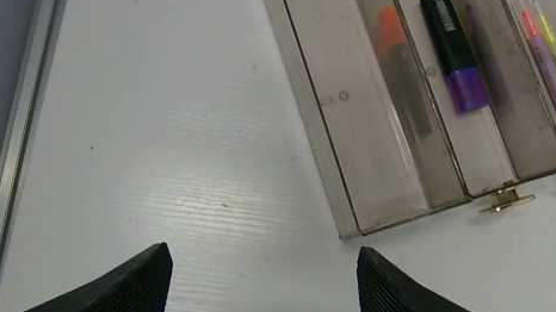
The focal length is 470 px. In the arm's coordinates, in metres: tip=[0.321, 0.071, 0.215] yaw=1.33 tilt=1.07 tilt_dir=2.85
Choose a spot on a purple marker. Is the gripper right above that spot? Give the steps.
Purple marker: pixel (455, 54)
Going straight down, the gripper lands at: (251, 274)
Error right in the picture ≈ 0.160 m
Error up in the picture ≈ 0.177 m
Picture right, in the arm's axes = (cos(yaw), sin(yaw)) = (cos(1.33), sin(1.33)) = (0.238, 0.971)
Picture up, in the arm's axes = (-sin(yaw), cos(yaw)) = (-0.971, 0.238)
Move = error right × picture right + error up × picture up = 0.160 × (0.238, 0.971) + 0.177 × (-0.971, 0.238) = (-0.134, 0.197) m
New position = tip + move = (0.321, 0.071) + (-0.134, 0.197) = (0.187, 0.268) m
Distance to move = √((-0.134)² + 0.197²) = 0.238 m
Lined up (within 0.02 m)? 0.238 ≥ 0.02, so no
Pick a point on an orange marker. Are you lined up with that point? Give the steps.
Orange marker: pixel (399, 66)
Going straight down, the gripper lands at: (251, 274)
Error right in the picture ≈ 0.108 m
Error up in the picture ≈ 0.155 m
Picture right, in the arm's axes = (cos(yaw), sin(yaw)) = (cos(1.33), sin(1.33)) = (0.238, 0.971)
Picture up, in the arm's axes = (-sin(yaw), cos(yaw)) = (-0.971, 0.238)
Move = error right × picture right + error up × picture up = 0.108 × (0.238, 0.971) + 0.155 × (-0.971, 0.238) = (-0.125, 0.142) m
New position = tip + move = (0.321, 0.071) + (-0.125, 0.142) = (0.196, 0.213) m
Distance to move = √((-0.125)² + 0.142²) = 0.189 m
Lined up (within 0.02 m)? 0.189 ≥ 0.02, so no
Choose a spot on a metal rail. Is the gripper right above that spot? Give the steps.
Metal rail: pixel (20, 125)
Going straight down, the gripper lands at: (251, 274)
Error right in the picture ≈ -0.182 m
Error up in the picture ≈ 0.112 m
Picture right, in the arm's axes = (cos(yaw), sin(yaw)) = (cos(1.33), sin(1.33)) = (0.238, 0.971)
Picture up, in the arm's axes = (-sin(yaw), cos(yaw)) = (-0.971, 0.238)
Move = error right × picture right + error up × picture up = -0.182 × (0.238, 0.971) + 0.112 × (-0.971, 0.238) = (-0.152, -0.150) m
New position = tip + move = (0.321, 0.071) + (-0.152, -0.150) = (0.169, -0.079) m
Distance to move = √((-0.152)² + (-0.150)²) = 0.214 m
Lined up (within 0.02 m)? 0.214 ≥ 0.02, so no
